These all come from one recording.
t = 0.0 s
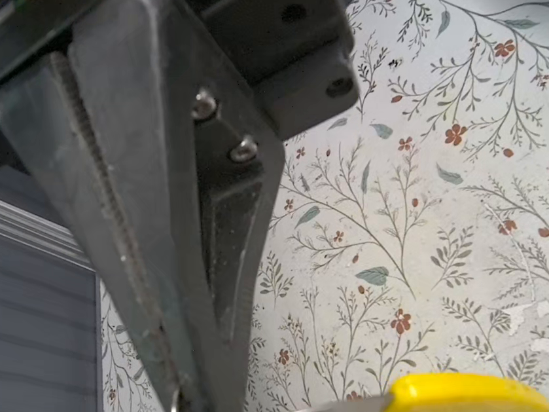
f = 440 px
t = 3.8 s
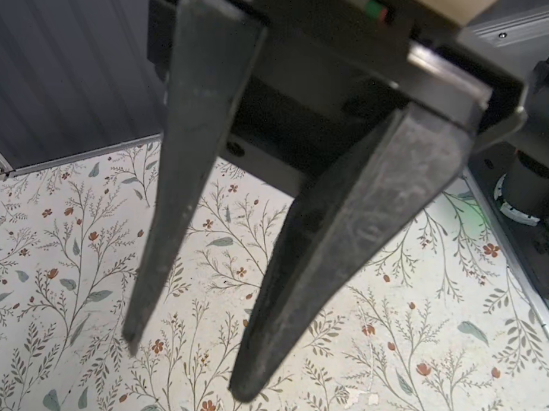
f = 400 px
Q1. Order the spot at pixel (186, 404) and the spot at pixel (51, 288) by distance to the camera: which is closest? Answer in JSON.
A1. {"estimate": "spot at pixel (186, 404)"}

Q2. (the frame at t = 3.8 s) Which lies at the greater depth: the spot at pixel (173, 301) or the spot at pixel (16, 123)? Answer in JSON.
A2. {"estimate": "spot at pixel (16, 123)"}

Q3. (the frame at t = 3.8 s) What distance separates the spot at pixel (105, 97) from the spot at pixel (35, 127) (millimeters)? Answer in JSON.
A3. {"estimate_mm": 147}

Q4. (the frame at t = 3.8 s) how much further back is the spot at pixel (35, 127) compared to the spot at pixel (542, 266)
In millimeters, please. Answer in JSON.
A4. {"estimate_mm": 235}

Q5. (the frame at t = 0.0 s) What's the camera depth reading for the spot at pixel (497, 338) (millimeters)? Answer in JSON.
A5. {"estimate_mm": 328}

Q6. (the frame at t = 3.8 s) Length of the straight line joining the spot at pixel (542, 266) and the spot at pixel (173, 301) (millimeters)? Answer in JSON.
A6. {"estimate_mm": 375}

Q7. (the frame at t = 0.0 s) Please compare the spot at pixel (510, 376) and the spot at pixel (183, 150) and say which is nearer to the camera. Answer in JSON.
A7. {"estimate": "spot at pixel (183, 150)"}

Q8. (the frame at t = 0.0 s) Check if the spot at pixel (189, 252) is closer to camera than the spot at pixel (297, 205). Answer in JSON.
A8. {"estimate": true}

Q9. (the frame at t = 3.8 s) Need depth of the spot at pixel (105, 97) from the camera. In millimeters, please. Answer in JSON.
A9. {"estimate_mm": 657}

